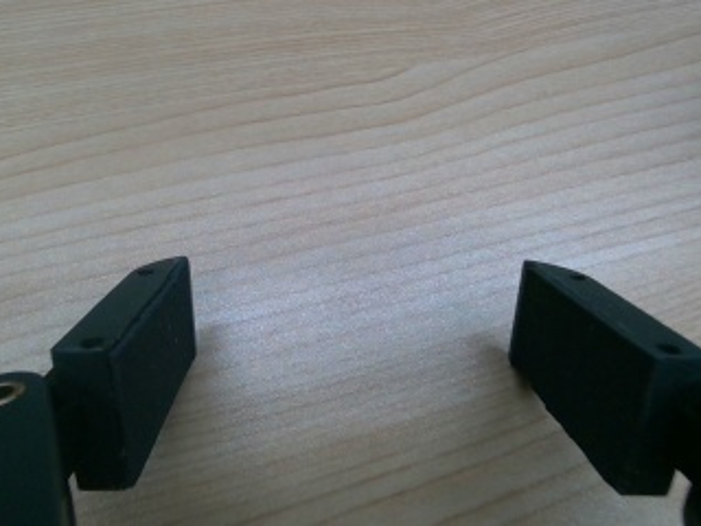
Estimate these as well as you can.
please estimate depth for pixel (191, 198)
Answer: 12.4 cm.
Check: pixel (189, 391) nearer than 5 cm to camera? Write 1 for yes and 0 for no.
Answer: 0
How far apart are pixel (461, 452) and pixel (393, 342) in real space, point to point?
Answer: 2.7 cm.
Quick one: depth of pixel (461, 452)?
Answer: 10.1 cm.
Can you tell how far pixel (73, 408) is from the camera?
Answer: 6.0 cm.
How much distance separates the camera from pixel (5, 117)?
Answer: 13.1 cm.
